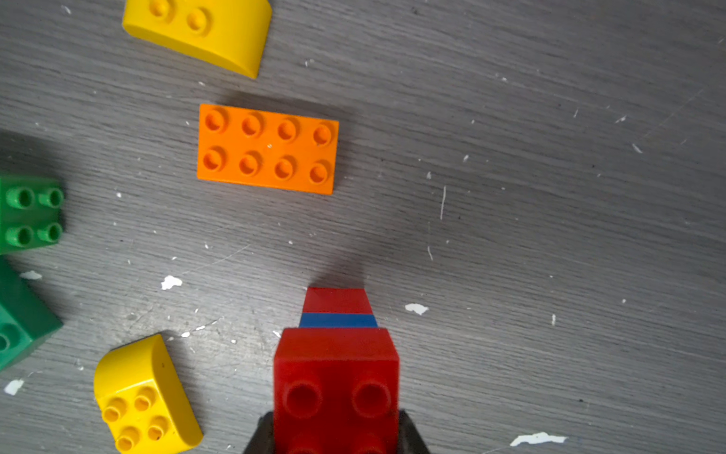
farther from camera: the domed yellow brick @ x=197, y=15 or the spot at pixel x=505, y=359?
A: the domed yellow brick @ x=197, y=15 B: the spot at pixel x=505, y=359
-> B
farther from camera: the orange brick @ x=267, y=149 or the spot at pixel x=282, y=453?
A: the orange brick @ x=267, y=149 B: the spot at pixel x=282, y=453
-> A
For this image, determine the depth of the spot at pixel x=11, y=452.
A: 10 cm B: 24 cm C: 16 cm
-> C
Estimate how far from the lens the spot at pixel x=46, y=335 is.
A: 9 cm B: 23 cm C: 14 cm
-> C
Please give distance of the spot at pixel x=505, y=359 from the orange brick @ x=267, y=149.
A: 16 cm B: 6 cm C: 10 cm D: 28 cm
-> A
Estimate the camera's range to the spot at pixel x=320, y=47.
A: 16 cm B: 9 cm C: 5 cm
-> A
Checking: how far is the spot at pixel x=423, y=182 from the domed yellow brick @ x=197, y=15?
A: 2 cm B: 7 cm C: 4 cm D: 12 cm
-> D
